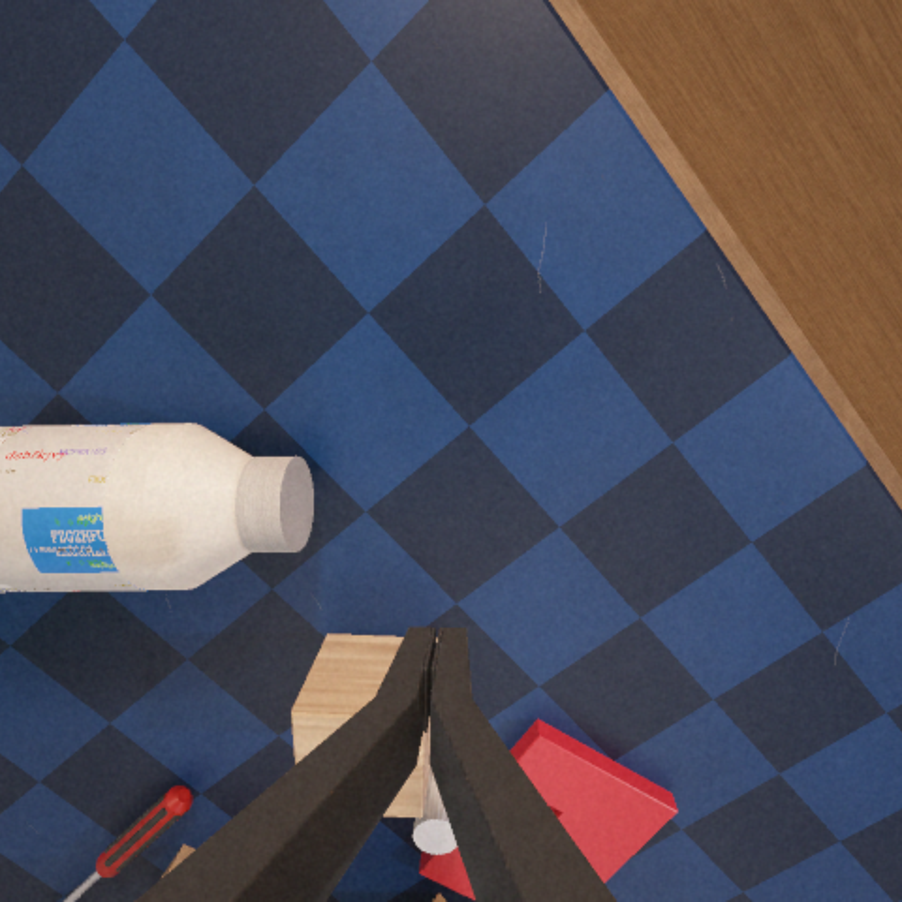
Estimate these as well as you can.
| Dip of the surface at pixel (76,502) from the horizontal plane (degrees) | 26 |
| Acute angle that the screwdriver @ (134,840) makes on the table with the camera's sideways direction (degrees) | 46 |
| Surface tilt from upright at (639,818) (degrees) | 90 |
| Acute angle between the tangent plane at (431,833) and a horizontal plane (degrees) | 0 |
